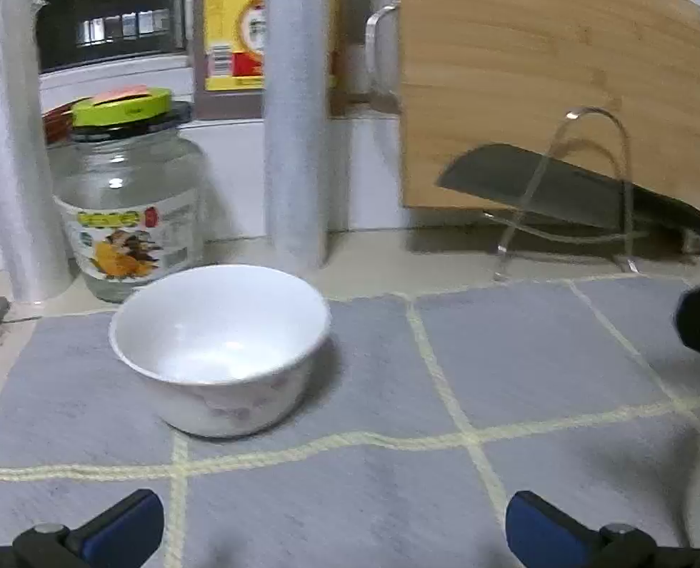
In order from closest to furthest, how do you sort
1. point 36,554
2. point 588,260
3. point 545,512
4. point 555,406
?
point 36,554 < point 545,512 < point 555,406 < point 588,260

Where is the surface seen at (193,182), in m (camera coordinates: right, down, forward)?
(-0.110, -0.074, 0.363)

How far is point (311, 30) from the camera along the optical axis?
1.111ft

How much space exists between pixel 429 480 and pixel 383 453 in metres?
0.027

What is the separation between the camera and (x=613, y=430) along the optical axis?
0.268 meters

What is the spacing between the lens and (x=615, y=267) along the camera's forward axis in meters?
0.466

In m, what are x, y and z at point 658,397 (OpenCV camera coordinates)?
(0.199, 0.065, 0.296)

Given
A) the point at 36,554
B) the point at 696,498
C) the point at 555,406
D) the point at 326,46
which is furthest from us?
the point at 326,46

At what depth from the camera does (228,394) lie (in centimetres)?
21.8

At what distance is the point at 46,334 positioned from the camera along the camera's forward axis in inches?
12.96

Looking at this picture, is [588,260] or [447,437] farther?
[588,260]

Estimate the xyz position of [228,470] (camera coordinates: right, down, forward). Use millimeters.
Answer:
(-56, 86, 232)

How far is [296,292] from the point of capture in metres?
0.288

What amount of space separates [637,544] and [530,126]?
1.274 feet

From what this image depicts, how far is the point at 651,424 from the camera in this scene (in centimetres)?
27.3

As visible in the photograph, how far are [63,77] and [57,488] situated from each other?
1.456 ft

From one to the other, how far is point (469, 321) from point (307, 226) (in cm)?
14.0

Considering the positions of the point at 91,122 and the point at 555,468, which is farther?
the point at 91,122

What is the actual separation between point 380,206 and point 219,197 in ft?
0.486

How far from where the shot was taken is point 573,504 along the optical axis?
0.221 metres

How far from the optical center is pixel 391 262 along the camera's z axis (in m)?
0.446

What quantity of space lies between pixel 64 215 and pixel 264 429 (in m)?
0.214

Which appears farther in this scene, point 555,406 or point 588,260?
point 588,260
